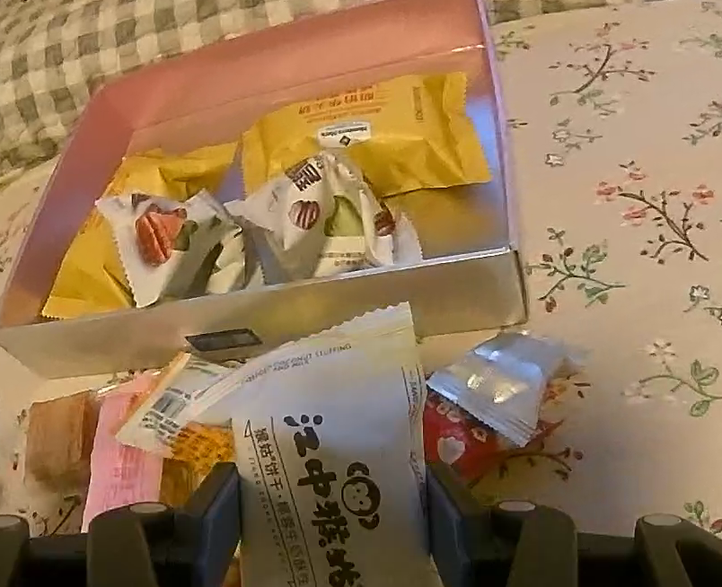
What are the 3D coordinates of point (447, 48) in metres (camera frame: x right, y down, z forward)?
(0.051, -0.142, 0.367)

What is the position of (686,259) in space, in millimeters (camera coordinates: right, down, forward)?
(134, -15, 252)

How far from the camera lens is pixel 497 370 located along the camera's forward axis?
0.216 m

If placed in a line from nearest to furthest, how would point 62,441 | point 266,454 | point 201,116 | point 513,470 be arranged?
1. point 266,454
2. point 513,470
3. point 62,441
4. point 201,116

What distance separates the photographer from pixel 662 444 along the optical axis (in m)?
0.212

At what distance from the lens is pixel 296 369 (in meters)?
0.140

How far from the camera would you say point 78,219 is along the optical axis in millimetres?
364

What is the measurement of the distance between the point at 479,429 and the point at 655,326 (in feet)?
0.288

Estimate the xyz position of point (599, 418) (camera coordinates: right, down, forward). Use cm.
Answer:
(8.5, 4.4, 22.6)

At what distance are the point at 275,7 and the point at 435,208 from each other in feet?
0.590

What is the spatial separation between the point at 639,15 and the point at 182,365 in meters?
0.320

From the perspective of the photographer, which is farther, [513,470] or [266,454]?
[513,470]

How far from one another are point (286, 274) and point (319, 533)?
135 mm

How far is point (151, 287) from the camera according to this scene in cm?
25.7

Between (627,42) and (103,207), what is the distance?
0.293m

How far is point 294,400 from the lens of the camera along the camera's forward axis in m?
0.136

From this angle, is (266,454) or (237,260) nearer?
(266,454)

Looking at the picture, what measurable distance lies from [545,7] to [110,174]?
0.288 metres

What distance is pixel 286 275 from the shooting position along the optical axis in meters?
0.252

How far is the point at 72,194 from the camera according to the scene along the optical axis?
1.190ft

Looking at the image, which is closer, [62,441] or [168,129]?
[62,441]

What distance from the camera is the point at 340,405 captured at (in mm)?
135

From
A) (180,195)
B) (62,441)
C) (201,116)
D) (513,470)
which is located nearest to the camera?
(513,470)
